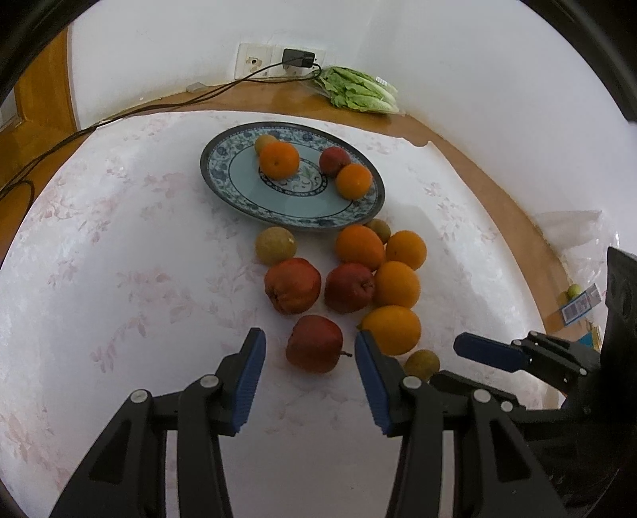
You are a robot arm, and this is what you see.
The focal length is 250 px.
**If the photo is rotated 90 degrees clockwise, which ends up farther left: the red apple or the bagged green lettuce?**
the red apple

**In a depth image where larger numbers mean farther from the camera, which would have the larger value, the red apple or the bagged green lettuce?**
the bagged green lettuce

